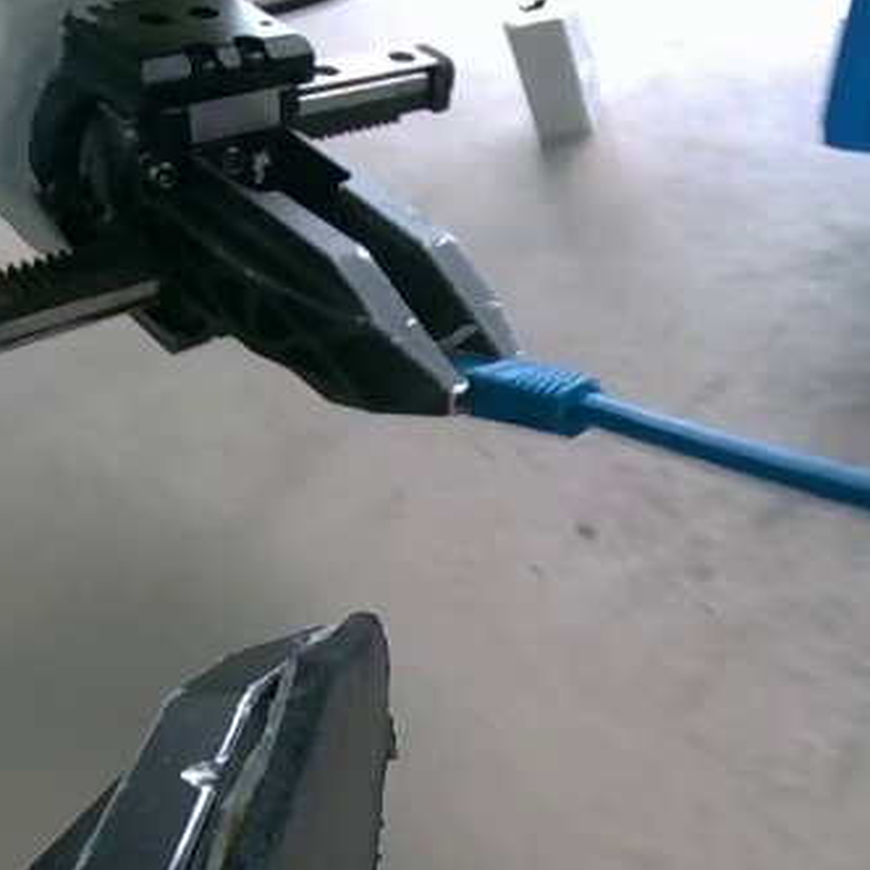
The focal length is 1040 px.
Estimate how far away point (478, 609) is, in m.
0.197
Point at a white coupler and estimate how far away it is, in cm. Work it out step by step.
Location: (548, 66)
Edges: (523, 78), (590, 56)
Size in the image = √((590 − 523)² + (78 − 56)²) = 71 px
Actual size ≈ 2.0 cm
Distance = focal length × actual size ÷ size in the image = 1040 × 2.0 ÷ 71 = 29.3 cm
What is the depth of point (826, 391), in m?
0.212
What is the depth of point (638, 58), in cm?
32.6
